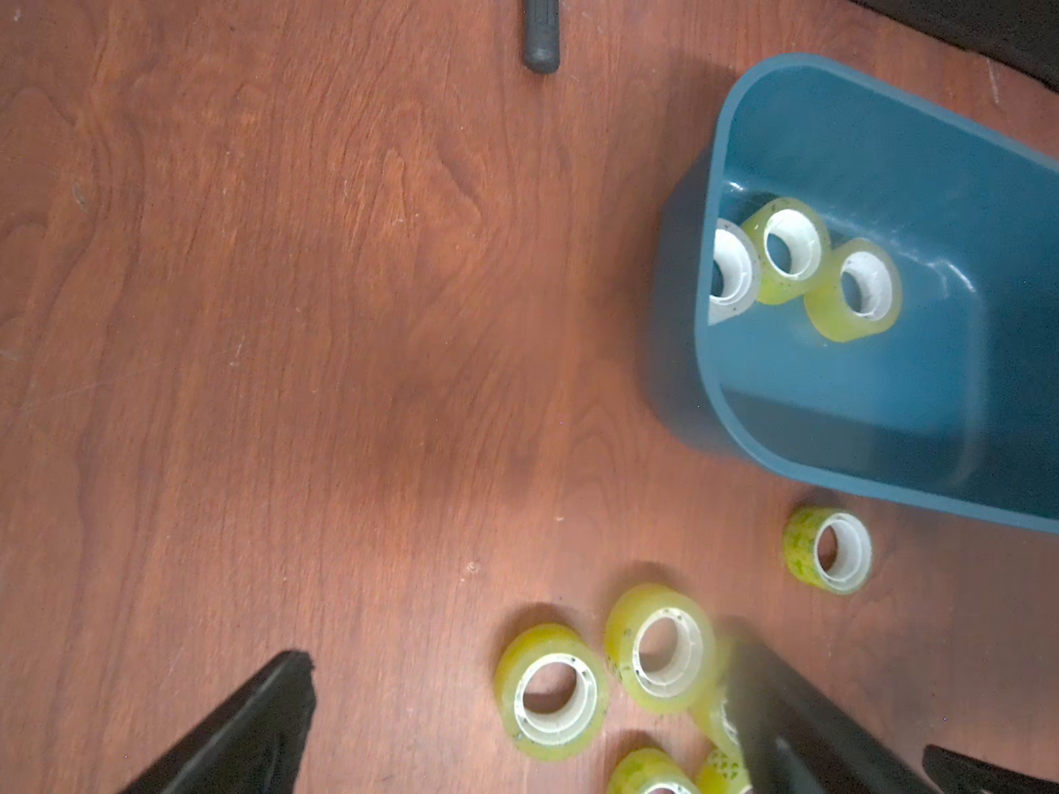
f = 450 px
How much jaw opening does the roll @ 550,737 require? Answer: Best guess: 0.047 m.
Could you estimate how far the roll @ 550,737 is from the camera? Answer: That's 0.190 m.
